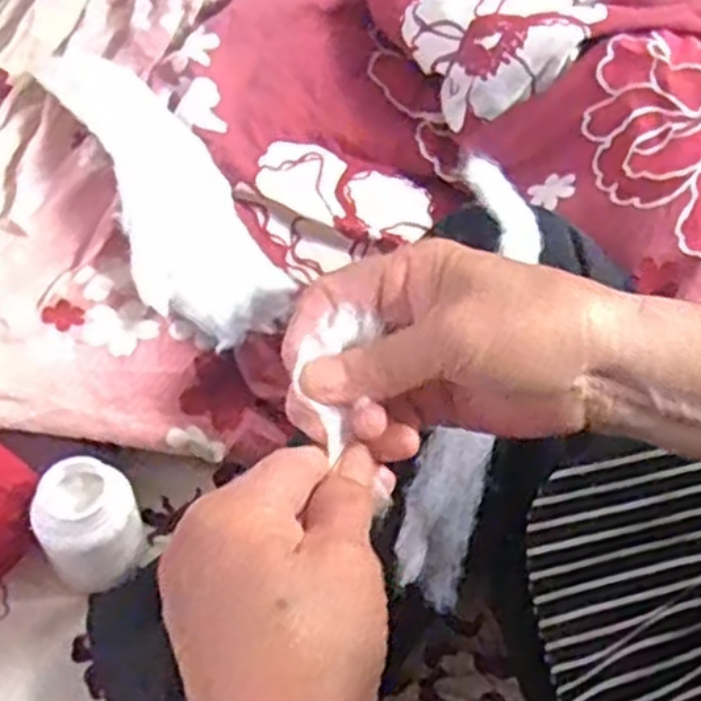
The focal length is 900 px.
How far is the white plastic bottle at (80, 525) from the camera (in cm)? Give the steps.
Opposite edges: (87, 456), (87, 594)
Actual size ≈ 7.9 cm
Size in the image = 594 − 456 = 138 px
Distance from the camera = focal length × actual size ÷ size in the image = 900 × 7.9 ÷ 138 = 51.5 cm
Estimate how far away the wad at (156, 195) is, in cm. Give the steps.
Opposite edges: (60, 56), (246, 337)
Actual size ≈ 22.2 cm
Size in the image = √((246 − 60)² + (337 − 56)²) = 337 px
Distance from the camera = focal length × actual size ÷ size in the image = 900 × 22.2 ÷ 337 = 59.3 cm
